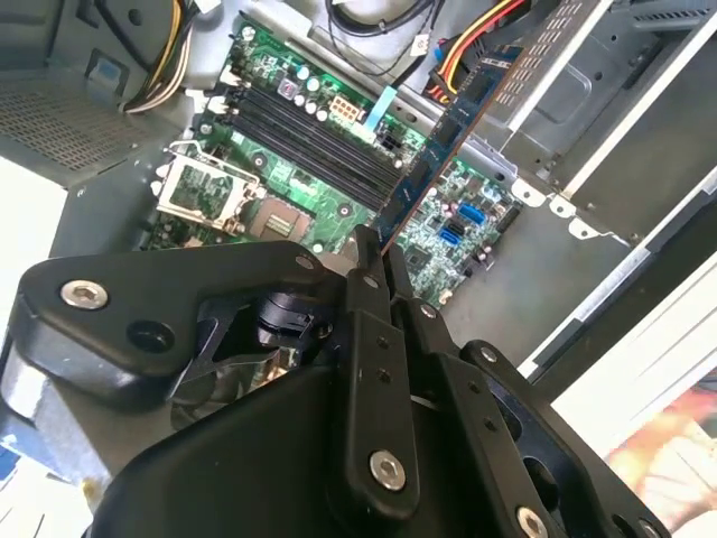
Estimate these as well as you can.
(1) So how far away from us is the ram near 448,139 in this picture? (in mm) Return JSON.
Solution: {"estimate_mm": 142}
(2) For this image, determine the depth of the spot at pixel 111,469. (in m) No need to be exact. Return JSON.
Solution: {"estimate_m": 0.06}
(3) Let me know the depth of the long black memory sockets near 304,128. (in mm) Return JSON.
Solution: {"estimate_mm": 314}
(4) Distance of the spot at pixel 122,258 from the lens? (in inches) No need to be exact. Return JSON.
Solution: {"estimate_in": 3}
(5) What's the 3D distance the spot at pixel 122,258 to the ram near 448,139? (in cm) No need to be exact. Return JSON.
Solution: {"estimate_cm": 10}
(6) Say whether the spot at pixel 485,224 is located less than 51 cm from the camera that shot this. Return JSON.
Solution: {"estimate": true}
